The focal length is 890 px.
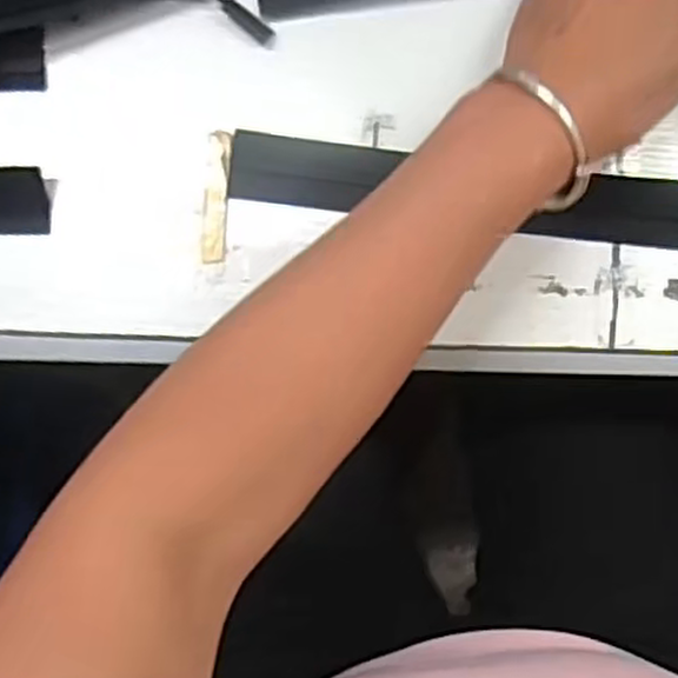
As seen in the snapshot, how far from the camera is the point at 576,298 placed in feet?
1.299

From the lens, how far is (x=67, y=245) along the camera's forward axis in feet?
1.363

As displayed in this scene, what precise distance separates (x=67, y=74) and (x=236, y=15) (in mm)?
80

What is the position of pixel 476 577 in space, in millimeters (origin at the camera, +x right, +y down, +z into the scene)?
(91, 156, 575)

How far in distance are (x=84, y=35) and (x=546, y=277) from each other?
9.18 inches

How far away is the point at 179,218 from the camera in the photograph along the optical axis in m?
0.412

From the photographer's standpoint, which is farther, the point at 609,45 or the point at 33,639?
the point at 609,45

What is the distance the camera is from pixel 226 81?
41.1cm

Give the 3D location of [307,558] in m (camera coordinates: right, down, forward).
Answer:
(-0.018, 0.142, 0.589)

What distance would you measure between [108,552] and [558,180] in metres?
0.207

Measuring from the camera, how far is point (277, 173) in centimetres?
41.3

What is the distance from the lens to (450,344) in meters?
0.404

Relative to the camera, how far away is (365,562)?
58.9 cm

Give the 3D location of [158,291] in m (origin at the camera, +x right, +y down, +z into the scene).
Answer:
(-0.078, -0.022, 0.411)

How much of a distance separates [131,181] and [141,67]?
52 mm

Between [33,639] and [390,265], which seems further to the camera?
[390,265]

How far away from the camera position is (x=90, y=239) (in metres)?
0.416

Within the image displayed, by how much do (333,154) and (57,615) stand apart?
23.1 centimetres

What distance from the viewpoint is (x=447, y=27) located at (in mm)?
400

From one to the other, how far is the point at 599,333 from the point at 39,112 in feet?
0.892
